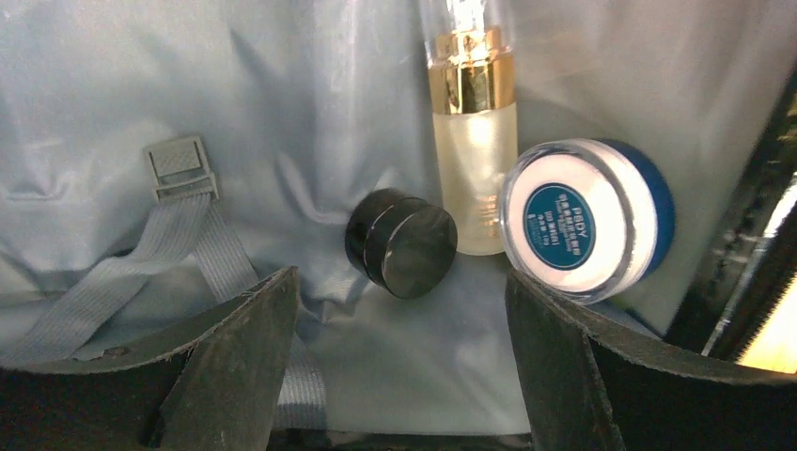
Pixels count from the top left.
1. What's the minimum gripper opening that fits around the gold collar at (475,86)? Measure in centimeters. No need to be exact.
3 centimeters
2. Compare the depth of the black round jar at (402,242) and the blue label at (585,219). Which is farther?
the black round jar
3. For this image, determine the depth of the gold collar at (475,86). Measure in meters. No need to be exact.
0.16 meters
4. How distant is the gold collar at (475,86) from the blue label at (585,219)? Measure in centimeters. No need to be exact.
7 centimeters
